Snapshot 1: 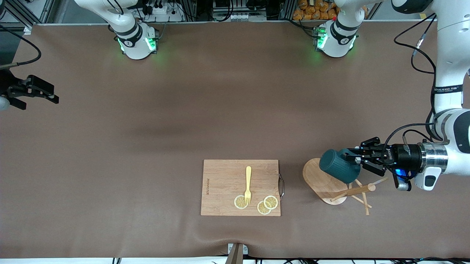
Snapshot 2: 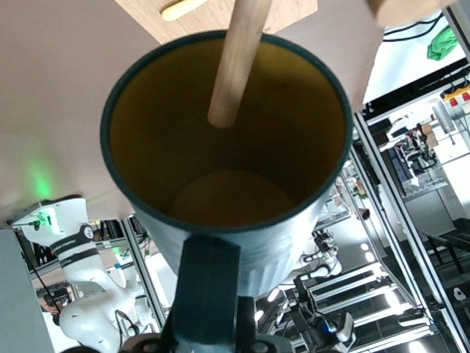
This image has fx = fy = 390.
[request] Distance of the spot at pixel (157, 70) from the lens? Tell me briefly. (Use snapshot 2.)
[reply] Around 146 mm.
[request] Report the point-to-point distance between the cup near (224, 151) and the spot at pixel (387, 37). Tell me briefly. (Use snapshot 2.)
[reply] About 913 mm, straight-line.
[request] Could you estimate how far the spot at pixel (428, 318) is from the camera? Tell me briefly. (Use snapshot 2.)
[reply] 1559 mm or so.
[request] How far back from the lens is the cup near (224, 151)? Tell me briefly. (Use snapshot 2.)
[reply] 203 mm.
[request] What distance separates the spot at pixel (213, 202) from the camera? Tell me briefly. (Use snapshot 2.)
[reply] About 208 mm.
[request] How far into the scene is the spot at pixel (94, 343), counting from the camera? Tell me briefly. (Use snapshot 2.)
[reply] Somewhere near 1039 mm.
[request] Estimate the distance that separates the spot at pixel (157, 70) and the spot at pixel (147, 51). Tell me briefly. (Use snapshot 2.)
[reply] ~477 mm
